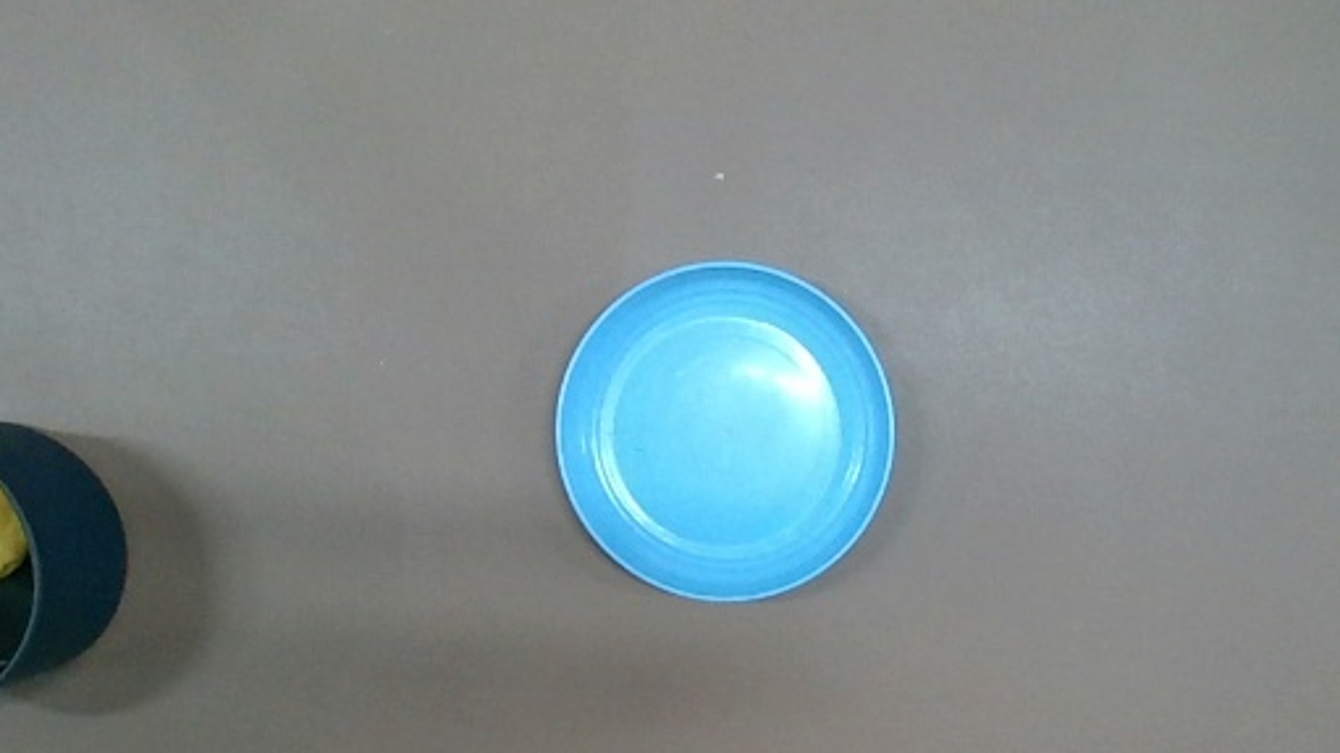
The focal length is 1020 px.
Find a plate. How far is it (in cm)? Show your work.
Location: (730, 431)
Opposite edges: (554, 432), (895, 432)
Size in pixels = 895 - 554 = 341 px
True size: about 19.9 cm
Distance = focal length * true size / size in pixels = 1020 * 19.9 / 341 = 59.5 cm
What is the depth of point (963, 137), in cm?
59.4
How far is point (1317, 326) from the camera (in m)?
0.607
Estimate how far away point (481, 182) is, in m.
0.597
